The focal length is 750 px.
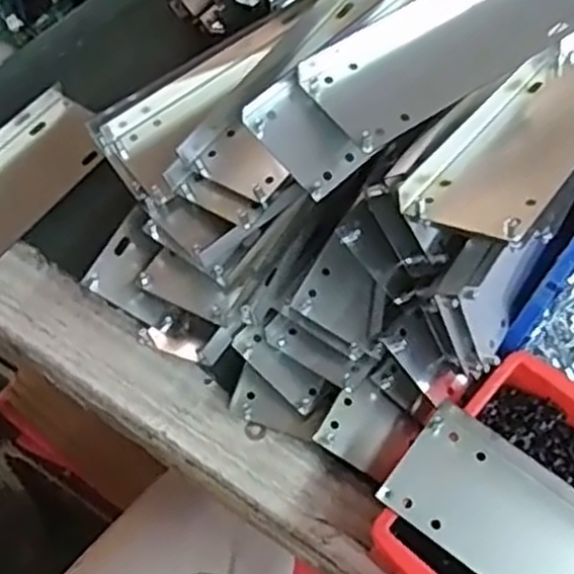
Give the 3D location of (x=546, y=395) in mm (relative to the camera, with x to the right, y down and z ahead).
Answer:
(151, 63, 431)

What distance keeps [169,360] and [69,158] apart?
172mm

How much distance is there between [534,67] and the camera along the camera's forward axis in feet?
1.529

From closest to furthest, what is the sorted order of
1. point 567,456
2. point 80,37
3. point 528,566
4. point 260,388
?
point 528,566
point 567,456
point 260,388
point 80,37

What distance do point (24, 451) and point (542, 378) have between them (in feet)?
1.904

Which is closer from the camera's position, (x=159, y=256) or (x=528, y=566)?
(x=528, y=566)

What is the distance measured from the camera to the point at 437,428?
1.293 feet

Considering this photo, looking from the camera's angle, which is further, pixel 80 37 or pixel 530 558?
pixel 80 37

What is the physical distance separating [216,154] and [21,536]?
885 millimetres

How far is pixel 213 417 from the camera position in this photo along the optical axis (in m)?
0.445

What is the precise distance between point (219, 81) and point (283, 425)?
0.720 feet

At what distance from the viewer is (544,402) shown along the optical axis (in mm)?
429

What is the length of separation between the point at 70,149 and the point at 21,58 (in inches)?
3.44

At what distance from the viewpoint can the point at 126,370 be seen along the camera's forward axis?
1.493 ft

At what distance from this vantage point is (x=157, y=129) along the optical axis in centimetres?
47.7

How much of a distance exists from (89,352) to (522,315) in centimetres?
25.8

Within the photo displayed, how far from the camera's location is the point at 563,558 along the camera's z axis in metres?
0.357

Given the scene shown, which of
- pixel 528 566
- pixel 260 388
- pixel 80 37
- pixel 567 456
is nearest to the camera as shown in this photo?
pixel 528 566

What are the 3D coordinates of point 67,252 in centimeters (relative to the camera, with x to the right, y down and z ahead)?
(-14.5, -2.2, 50.1)

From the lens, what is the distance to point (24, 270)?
1.606 feet

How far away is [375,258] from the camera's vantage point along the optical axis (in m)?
0.435

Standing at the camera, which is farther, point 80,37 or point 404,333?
point 80,37

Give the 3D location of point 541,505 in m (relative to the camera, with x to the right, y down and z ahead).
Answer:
(0.128, 0.110, 0.370)
